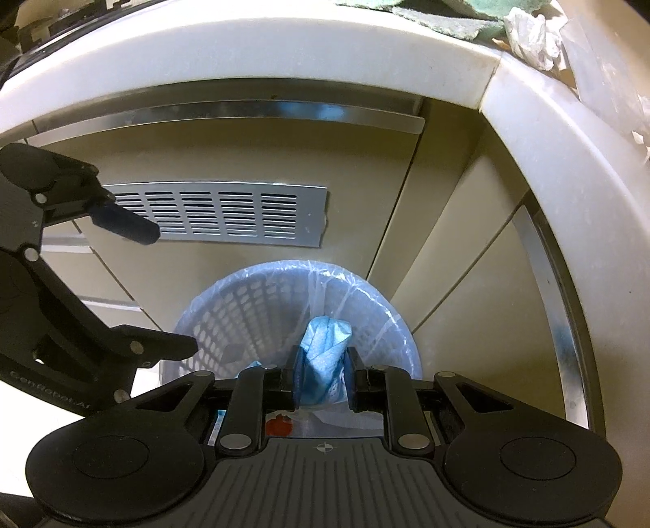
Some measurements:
Operator: Could you estimate how far the surface at 275,310 is from the camera in centimetres?
Robot: 36
Operator: what's the real distance the surface at 535,206 to the surface at 132,133
Use centimetres.
Robot: 27
Operator: How far is the surface at 212,75 from where the picture was taken in centimetres?
Robot: 13
Operator: Is the surface at 273,49 more than 20 cm from where the picture was taken? (yes/no)
Robot: no
Operator: Check whether the distance from the camera to the surface at 132,133 is below 33 cm. (yes/no)
Robot: yes
Operator: Which is closer to where the photo was taken from, the surface at 411,294 or the surface at 535,206?
Robot: surface at 535,206
